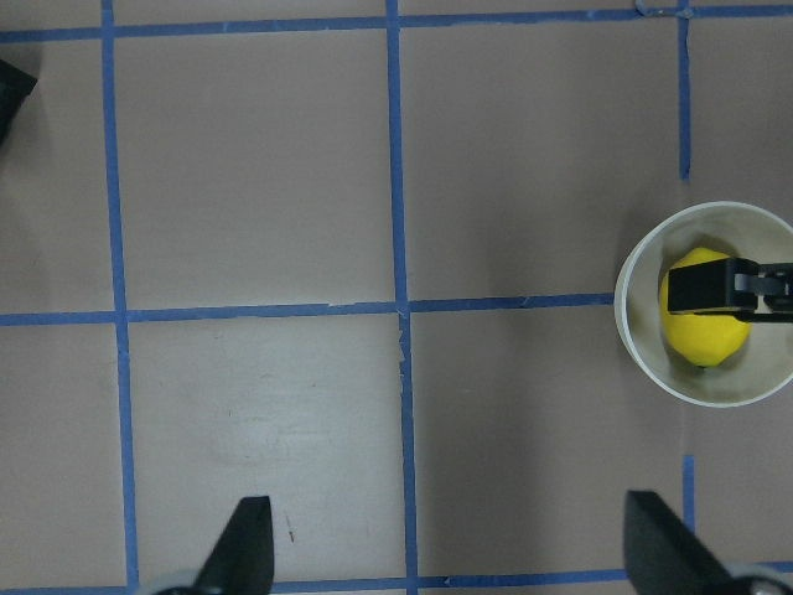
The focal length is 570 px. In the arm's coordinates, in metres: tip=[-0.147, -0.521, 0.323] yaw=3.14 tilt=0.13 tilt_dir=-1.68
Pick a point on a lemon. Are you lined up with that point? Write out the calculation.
Lemon: at (700, 327)
Where the gripper would land: (413, 372)
Error right in the picture ≈ 0.217 m
Error up in the picture ≈ 0.034 m
Picture right, in the arm's axes = (cos(yaw), sin(yaw)) = (cos(3.14), sin(3.14)) = (-1.000, 0.002)
Picture up, in the arm's axes = (-sin(yaw), cos(yaw)) = (-0.002, -1.000)
Move = error right * picture right + error up * picture up = 0.217 * (-1.000, 0.002) + 0.034 * (-0.002, -1.000) = (-0.217, -0.034) m
Target = tip + move = (-0.147, -0.521) + (-0.217, -0.034) = (-0.364, -0.555) m
Length of the move = sqrt((-0.217)^2 + (-0.034)^2) = 0.220 m
Lined up (within 0.02 m)? 0.220 >= 0.02, so no
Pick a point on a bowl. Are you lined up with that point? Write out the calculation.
Bowl: at (638, 360)
Where the gripper would land: (413, 372)
Error right in the picture ≈ 0.162 m
Error up in the picture ≈ 0.013 m
Picture right, in the arm's axes = (cos(yaw), sin(yaw)) = (cos(3.14), sin(3.14)) = (-1.000, 0.002)
Picture up, in the arm's axes = (-sin(yaw), cos(yaw)) = (-0.002, -1.000)
Move = error right * picture right + error up * picture up = 0.162 * (-1.000, 0.002) + 0.013 * (-0.002, -1.000) = (-0.162, -0.013) m
Target = tip + move = (-0.147, -0.521) + (-0.162, -0.013) = (-0.309, -0.534) m
Length of the move = sqrt((-0.162)^2 + (-0.013)^2) = 0.163 m
Lined up (within 0.02 m)? 0.163 >= 0.02, so no
